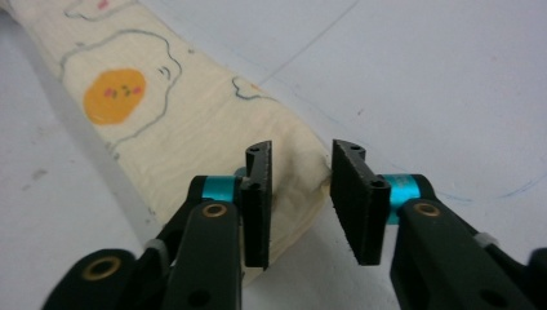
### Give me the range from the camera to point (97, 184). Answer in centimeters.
15.1cm

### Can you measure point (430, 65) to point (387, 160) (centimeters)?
6.2cm

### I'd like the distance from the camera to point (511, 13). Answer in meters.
0.155m

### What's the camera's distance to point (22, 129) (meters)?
0.182m

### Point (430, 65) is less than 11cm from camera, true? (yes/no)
no

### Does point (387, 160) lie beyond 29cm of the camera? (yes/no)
no

